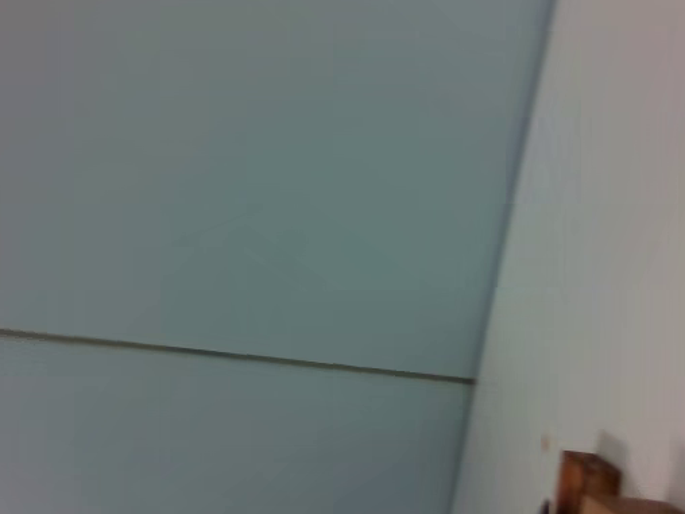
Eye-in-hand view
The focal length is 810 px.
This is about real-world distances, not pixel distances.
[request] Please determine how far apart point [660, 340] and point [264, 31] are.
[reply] 14.3 in
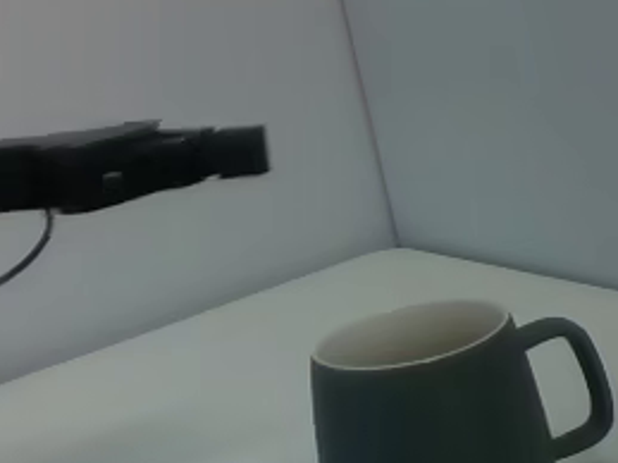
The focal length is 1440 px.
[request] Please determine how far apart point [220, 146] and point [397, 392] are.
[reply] 5.8 in
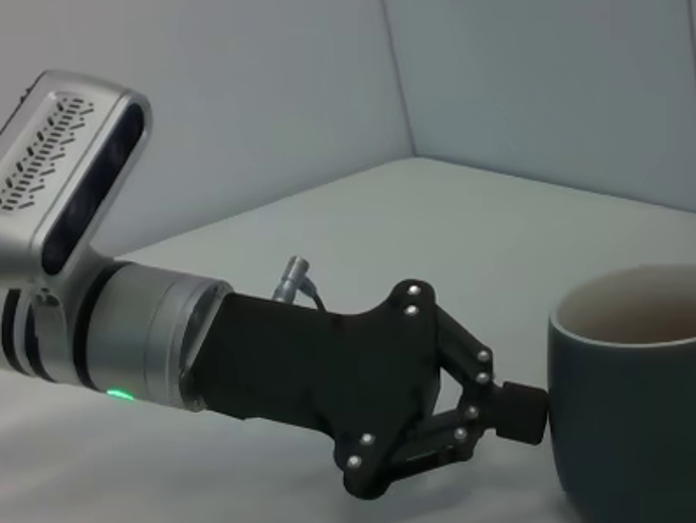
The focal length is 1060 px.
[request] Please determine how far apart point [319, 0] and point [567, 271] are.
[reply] 17.6 in
